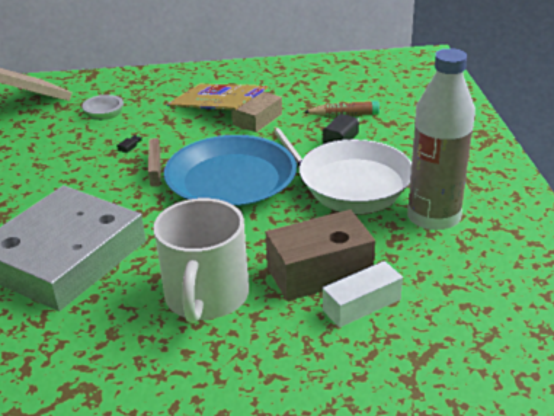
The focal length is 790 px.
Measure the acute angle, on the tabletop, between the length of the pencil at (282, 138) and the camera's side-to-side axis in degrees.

70°

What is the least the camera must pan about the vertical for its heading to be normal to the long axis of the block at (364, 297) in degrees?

31°

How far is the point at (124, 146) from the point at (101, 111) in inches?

4.4 inches

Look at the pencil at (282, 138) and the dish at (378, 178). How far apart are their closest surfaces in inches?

0.6 inches

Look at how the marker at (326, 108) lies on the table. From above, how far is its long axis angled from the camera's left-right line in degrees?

4°

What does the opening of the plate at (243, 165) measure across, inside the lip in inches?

5.5 inches

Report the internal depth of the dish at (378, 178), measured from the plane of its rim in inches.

0.8 inches

